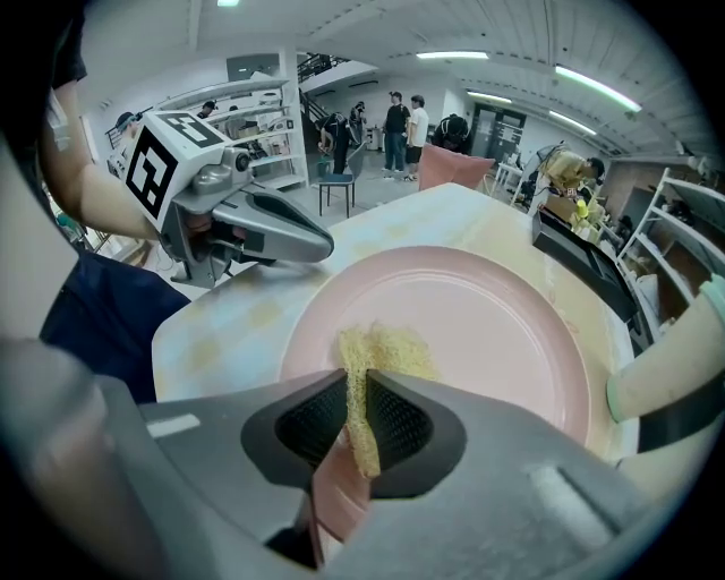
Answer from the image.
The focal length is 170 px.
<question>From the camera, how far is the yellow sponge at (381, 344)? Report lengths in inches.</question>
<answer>4.7</answer>
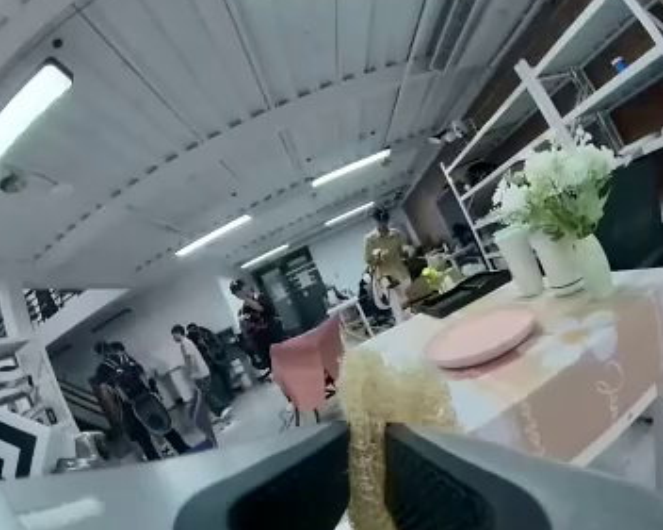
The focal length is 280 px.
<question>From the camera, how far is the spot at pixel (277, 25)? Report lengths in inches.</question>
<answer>68.8</answer>
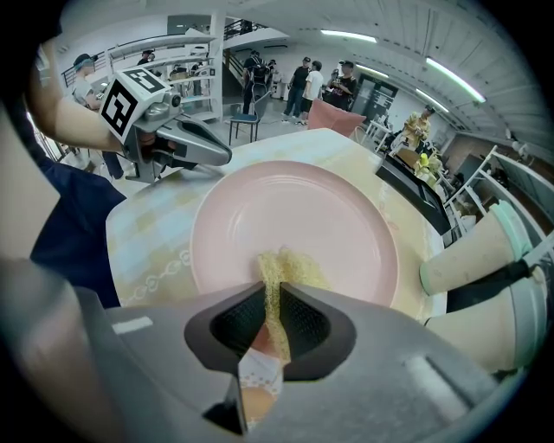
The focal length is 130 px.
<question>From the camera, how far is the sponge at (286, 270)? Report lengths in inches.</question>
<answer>4.7</answer>
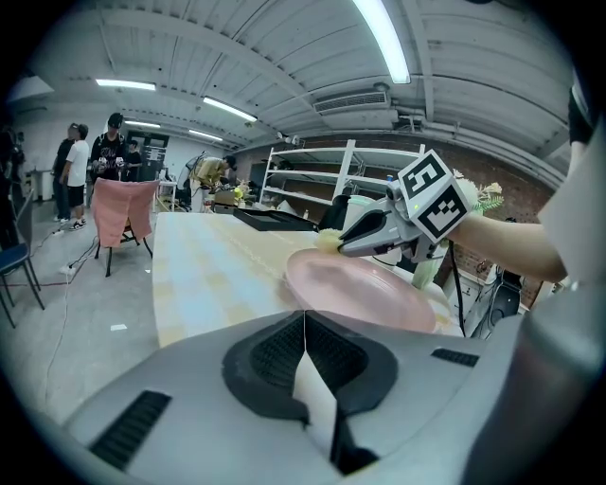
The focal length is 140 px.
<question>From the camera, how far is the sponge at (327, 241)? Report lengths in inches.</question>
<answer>9.6</answer>
